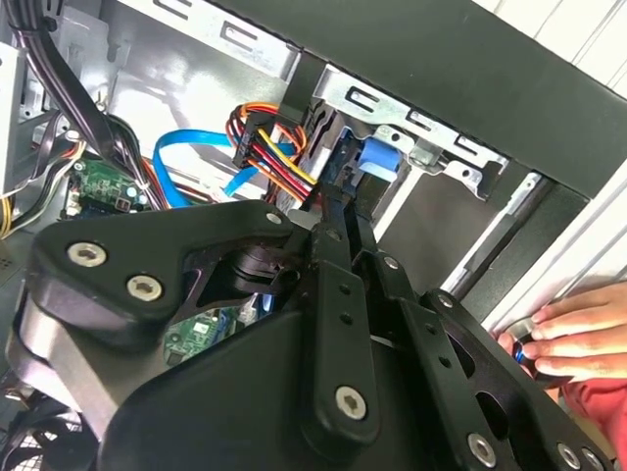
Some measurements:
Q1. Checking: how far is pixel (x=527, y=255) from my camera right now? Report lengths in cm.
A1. ~17.1 cm.

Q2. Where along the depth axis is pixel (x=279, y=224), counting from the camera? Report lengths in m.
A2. ~0.113 m.

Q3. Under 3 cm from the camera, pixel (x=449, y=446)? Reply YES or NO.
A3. NO.

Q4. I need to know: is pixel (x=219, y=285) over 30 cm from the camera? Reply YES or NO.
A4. NO.

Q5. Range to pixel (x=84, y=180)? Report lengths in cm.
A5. ~31.1 cm.

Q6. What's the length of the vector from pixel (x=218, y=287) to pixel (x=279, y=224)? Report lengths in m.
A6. ~0.025 m.

